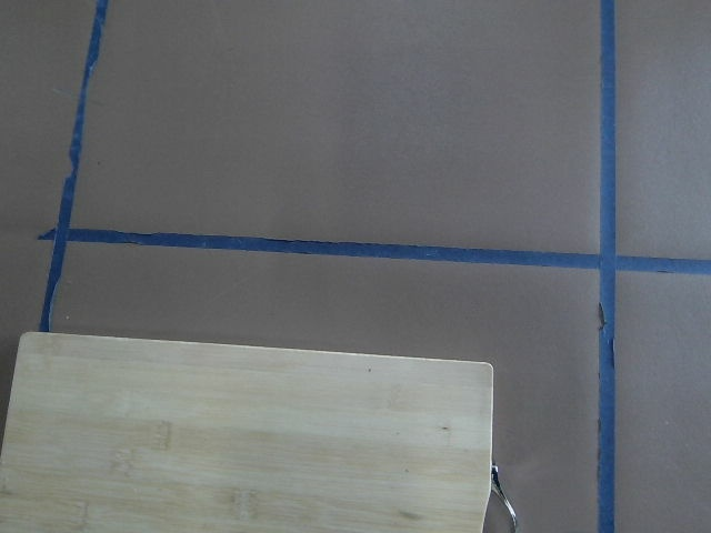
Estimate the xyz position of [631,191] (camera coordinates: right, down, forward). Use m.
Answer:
(0.195, -0.052, 0.364)

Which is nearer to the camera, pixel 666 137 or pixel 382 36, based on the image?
pixel 666 137

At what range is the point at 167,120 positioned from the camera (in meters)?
0.405

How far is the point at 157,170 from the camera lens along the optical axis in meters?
0.399

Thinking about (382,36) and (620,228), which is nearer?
(620,228)

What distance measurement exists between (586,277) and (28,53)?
0.476 m

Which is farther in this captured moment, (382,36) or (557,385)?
(382,36)

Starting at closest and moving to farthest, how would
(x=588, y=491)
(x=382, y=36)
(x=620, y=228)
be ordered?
(x=588, y=491) → (x=620, y=228) → (x=382, y=36)

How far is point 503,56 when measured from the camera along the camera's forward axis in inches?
15.36

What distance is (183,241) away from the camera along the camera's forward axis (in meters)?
0.387

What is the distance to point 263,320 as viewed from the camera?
371 mm

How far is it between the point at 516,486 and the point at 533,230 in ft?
0.572

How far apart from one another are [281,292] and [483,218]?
0.156 meters

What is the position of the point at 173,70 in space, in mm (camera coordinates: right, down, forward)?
(-147, -156, 412)

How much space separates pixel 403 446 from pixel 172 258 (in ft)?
0.706

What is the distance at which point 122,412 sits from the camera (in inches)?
13.89

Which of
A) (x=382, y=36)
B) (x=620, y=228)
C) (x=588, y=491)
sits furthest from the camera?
(x=382, y=36)

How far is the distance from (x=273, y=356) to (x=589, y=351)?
21.5 cm

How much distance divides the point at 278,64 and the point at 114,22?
14.6 cm

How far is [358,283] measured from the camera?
370 mm

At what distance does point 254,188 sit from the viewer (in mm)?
389

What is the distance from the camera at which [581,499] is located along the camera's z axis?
1.094 ft

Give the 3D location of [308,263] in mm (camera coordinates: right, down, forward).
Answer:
(-36, -1, 376)
